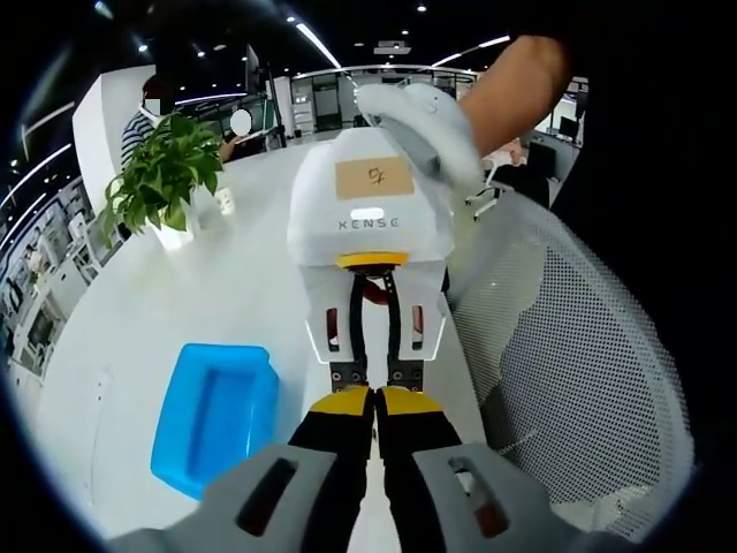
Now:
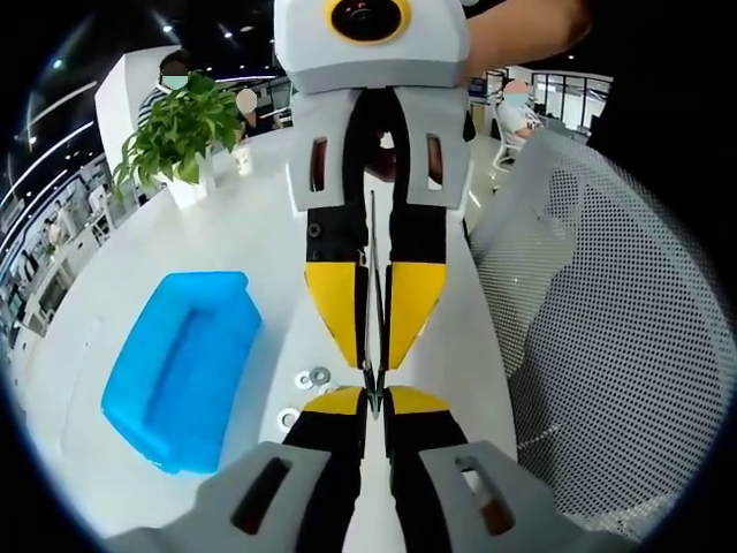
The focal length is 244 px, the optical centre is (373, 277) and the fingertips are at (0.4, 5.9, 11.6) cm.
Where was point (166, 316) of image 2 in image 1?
[191, 382]
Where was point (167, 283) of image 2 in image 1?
[188, 354]
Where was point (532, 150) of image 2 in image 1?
[504, 209]
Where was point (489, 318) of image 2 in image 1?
[463, 355]
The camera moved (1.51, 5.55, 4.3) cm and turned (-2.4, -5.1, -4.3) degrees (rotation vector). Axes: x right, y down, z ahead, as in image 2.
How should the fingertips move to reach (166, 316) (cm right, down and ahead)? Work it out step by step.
In image 1: (191, 382)
Lens distortion: too large to triangulate
Estimated depth: about 18.3 cm
Right of the camera: about -21.5 cm
Down from the camera: about 4.0 cm
From the fingertips = (right, down, depth) - fingertips = (-21.5, 4.0, 18.3) - (0.4, 5.9, 11.6) = (-21.9, -1.9, 6.7) cm
If I closed now, would that point be between the fingertips? no
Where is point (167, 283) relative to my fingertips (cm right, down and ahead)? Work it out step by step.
In image 1: (188, 354)
Lens distortion: too large to triangulate
Estimated depth: about 18.8 cm
Right of the camera: about -21.6 cm
Down from the camera: about 0.6 cm
From the fingertips = (right, down, depth) - fingertips = (-21.6, 0.6, 18.8) - (0.4, 5.9, 11.6) = (-22.0, -5.3, 7.2) cm
If I closed now, would that point be between the fingertips? no
